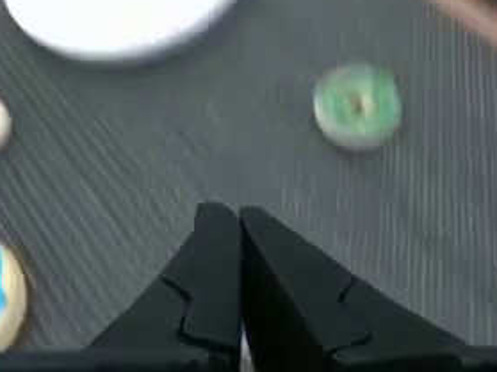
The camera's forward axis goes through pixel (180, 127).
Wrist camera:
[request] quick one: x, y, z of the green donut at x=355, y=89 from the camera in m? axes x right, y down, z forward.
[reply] (0.102, -0.024, 0.352)
